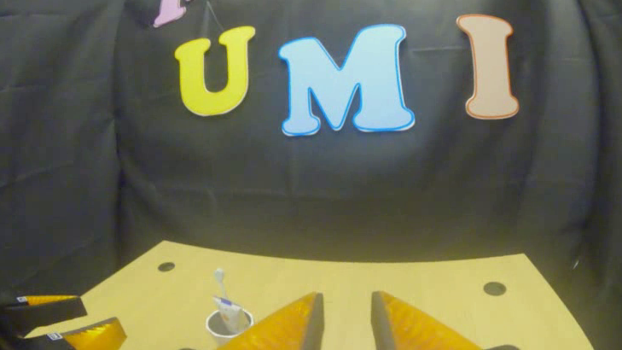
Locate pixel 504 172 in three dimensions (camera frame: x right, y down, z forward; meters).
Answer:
(0.455, -0.008, 0.536)

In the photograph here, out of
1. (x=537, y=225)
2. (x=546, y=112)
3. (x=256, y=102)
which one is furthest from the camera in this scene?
(x=256, y=102)

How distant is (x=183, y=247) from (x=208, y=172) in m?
0.276

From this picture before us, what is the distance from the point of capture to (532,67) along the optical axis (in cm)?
45.1

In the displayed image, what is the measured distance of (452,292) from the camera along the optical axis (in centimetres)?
47.9

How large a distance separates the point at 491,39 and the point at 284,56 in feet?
1.768

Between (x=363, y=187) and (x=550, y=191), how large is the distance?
19.26 inches

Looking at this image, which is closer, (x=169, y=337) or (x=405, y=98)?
(x=169, y=337)

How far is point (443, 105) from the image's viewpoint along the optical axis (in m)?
0.556

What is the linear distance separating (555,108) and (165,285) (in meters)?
1.070

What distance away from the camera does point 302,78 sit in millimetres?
677

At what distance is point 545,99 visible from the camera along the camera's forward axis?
0.451 m

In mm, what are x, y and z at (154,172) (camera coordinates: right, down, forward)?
(-595, -9, 926)

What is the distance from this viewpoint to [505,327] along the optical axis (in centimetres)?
33.4

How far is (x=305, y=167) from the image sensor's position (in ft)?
2.331

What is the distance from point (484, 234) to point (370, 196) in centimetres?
31.9

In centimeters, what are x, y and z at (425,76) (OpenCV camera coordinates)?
(25.8, -26.0, 55.9)

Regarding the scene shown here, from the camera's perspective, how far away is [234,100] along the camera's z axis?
771mm

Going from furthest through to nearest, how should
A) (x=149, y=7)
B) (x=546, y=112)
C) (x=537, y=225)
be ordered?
1. (x=149, y=7)
2. (x=537, y=225)
3. (x=546, y=112)

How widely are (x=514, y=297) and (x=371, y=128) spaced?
21.59 inches

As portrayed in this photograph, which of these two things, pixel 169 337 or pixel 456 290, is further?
pixel 456 290

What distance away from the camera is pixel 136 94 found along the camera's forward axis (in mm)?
903
